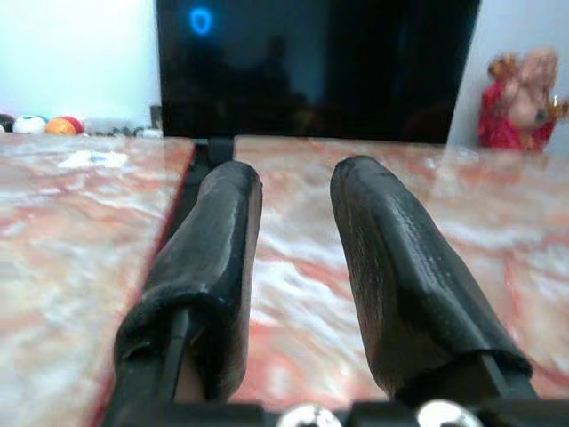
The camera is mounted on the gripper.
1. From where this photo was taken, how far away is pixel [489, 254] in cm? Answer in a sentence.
That's 36.6 centimetres.
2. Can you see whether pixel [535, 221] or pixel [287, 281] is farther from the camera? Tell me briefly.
Probably pixel [535, 221].
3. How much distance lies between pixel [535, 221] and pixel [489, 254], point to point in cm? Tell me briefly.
13.7 centimetres
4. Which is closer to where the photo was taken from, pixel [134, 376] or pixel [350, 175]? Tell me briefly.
Closer: pixel [134, 376]
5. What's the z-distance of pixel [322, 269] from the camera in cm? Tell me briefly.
31.4 centimetres or so.
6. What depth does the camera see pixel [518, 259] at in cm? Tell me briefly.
About 36.1 centimetres.
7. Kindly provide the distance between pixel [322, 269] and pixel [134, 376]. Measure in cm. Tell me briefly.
Approximately 26.1 centimetres.
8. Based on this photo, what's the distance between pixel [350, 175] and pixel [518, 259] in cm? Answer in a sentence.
My estimate is 35.6 centimetres.
